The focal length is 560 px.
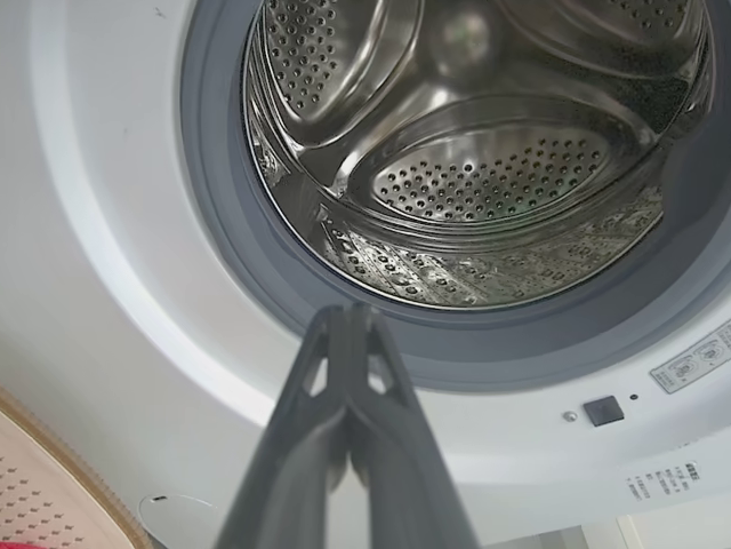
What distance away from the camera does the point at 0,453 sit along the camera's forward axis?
399 mm

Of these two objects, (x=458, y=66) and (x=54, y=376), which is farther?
(x=458, y=66)

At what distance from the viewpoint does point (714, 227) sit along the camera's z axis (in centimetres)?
32.1

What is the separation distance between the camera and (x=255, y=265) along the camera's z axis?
385 millimetres

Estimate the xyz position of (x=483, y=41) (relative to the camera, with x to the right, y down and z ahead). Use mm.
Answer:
(132, -261, 640)

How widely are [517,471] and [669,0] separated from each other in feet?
1.613

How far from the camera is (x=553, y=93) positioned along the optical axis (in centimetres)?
65.7

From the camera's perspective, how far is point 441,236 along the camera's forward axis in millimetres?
770

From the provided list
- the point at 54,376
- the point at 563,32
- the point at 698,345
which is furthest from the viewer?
the point at 563,32

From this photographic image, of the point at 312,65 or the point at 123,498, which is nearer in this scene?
the point at 123,498

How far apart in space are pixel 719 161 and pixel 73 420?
51.4 centimetres

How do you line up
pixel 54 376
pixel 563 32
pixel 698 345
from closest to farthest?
pixel 698 345 → pixel 54 376 → pixel 563 32

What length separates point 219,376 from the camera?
1.416 ft

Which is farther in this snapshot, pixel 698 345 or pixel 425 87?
pixel 425 87

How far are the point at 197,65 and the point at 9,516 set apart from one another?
376 mm

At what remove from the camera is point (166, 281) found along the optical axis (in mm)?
402

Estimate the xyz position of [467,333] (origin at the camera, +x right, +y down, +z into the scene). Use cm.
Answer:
(7.7, 4.5, 43.2)

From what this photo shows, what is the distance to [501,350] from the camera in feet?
1.325

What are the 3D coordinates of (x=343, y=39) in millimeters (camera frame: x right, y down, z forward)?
(-27, -275, 668)

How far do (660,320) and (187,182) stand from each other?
31.0cm

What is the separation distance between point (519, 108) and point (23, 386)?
23.19 inches

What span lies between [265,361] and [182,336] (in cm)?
6.5

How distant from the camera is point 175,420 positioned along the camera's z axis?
45.1 centimetres
